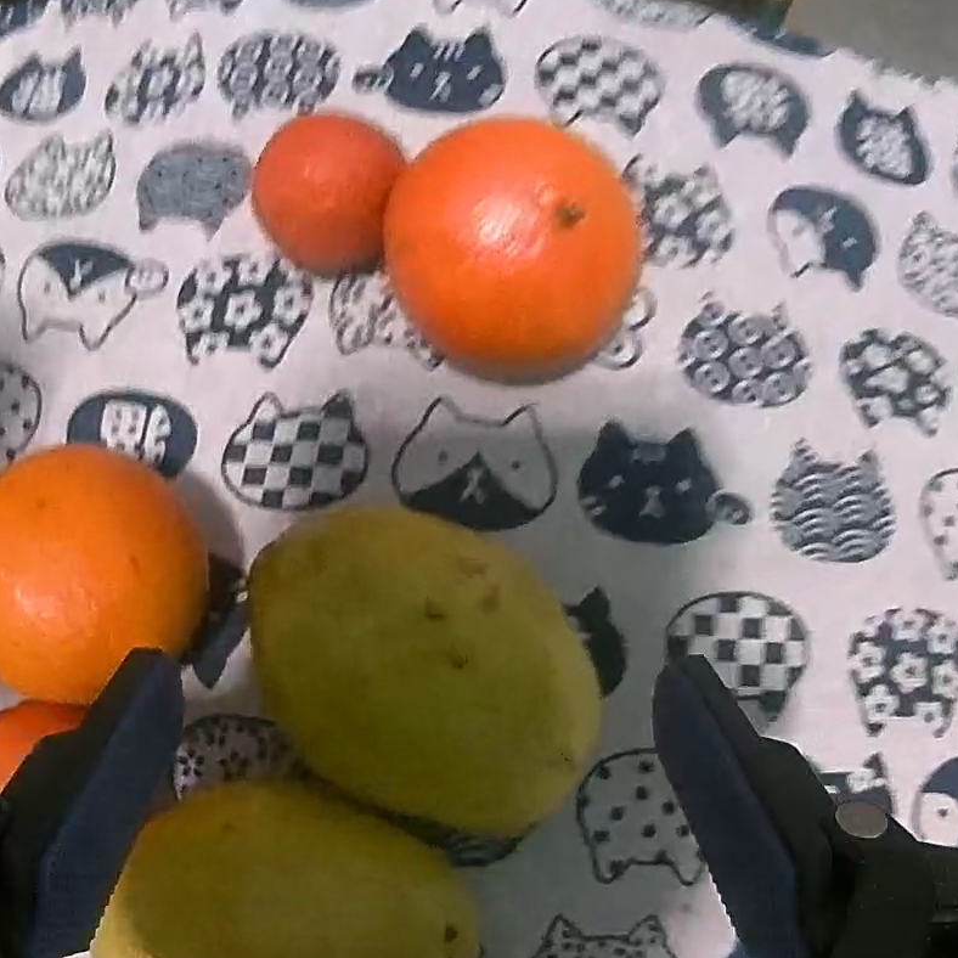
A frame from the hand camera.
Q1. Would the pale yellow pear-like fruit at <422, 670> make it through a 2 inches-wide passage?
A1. No

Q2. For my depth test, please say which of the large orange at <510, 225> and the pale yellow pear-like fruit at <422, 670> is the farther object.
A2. large orange

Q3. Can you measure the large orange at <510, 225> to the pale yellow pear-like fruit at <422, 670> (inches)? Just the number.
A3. 3.8

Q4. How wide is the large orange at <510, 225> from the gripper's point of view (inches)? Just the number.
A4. 2.4

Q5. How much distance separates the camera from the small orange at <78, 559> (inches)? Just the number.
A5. 5.6

